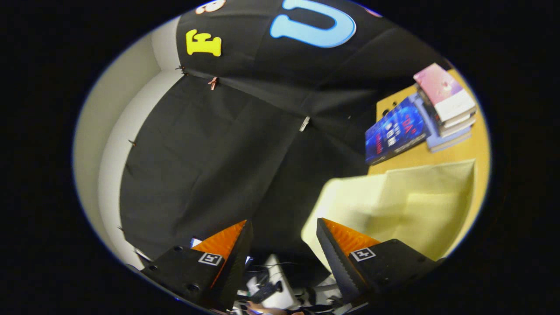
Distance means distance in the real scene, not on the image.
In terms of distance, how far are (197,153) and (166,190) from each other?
341 mm

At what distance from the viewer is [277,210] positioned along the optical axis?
733 mm

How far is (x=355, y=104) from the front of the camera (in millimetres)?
652

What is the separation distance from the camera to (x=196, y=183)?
2.204 ft

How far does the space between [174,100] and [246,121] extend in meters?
0.632

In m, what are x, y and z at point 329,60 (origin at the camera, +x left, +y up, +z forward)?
(-0.197, 0.503, 0.434)

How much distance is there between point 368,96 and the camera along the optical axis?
55.8 centimetres

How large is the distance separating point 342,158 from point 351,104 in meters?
0.388

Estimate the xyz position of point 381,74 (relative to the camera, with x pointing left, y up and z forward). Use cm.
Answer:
(-41.8, 43.5, 38.1)

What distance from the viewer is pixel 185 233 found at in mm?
597

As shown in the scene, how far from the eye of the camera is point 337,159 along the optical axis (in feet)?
2.776

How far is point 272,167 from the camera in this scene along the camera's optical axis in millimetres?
766

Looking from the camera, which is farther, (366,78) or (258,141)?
(258,141)

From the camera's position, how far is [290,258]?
0.688 metres

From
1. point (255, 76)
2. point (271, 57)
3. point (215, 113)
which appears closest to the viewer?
point (271, 57)

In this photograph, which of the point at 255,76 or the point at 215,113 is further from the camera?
the point at 215,113

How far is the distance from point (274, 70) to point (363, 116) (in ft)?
1.932

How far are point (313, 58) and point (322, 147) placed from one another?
1.891 ft

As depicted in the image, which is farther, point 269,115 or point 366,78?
point 269,115

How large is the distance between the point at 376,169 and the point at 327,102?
0.515 m

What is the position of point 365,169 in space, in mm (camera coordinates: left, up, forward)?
(-564, -50, 873)

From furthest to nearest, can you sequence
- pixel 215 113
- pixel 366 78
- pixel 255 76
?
1. pixel 215 113
2. pixel 255 76
3. pixel 366 78

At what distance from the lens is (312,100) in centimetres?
73.5
